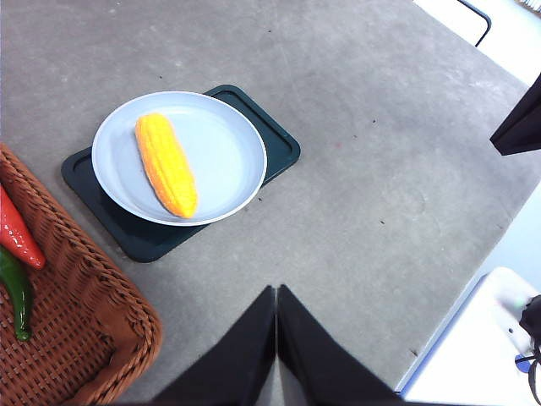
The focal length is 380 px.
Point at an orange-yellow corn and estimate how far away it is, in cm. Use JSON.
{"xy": [166, 163], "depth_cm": 44.4}
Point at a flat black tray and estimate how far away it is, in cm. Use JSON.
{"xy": [119, 225], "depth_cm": 42.5}
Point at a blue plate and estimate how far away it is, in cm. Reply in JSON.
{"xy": [224, 160], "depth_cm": 50.6}
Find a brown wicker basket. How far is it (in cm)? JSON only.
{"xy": [77, 321], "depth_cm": 35.8}
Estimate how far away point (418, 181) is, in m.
0.577
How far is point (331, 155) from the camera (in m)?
0.565
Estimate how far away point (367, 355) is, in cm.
41.7
